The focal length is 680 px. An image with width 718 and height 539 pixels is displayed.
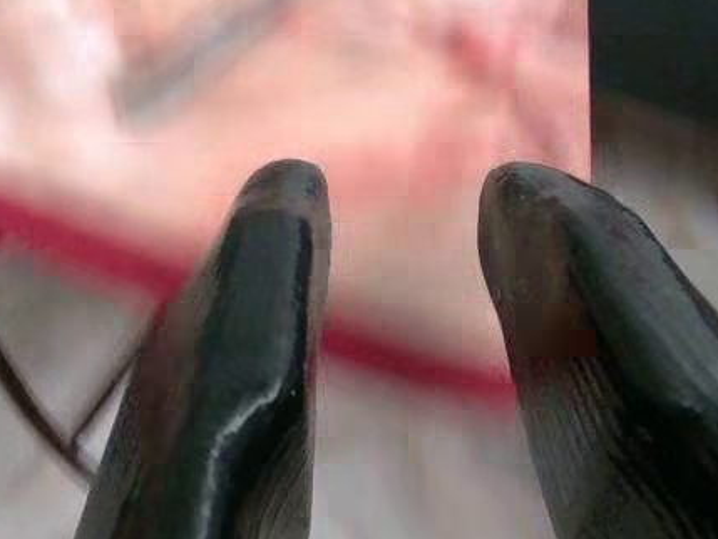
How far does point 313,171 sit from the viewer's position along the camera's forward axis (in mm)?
105

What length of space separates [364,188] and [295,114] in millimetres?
30

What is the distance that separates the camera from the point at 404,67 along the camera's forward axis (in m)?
0.188

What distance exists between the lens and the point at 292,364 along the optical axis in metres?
0.062

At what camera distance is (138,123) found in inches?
5.75

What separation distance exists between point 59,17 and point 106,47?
0.066ft

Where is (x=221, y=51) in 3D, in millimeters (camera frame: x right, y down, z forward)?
(-37, -59, 175)

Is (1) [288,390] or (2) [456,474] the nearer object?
(1) [288,390]

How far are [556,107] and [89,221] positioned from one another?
0.128m

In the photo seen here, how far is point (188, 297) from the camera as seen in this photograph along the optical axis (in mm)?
68

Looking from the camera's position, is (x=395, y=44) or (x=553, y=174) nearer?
(x=553, y=174)

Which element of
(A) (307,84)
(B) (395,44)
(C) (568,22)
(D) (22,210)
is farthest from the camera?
(C) (568,22)

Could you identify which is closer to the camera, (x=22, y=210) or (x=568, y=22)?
(x=22, y=210)

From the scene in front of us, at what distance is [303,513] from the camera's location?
0.075m

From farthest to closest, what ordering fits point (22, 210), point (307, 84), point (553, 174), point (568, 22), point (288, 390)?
point (568, 22), point (307, 84), point (22, 210), point (553, 174), point (288, 390)

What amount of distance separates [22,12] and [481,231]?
13.8 centimetres

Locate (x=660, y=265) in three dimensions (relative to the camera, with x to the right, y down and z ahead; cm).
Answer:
(3.0, -0.1, 7.0)

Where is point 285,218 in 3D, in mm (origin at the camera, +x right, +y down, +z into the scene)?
(-9, -6, 79)

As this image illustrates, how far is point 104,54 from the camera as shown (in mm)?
162

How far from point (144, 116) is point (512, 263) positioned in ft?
0.312

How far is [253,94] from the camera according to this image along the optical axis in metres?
0.163

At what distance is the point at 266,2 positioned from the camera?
20.2cm

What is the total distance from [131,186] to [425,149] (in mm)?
69
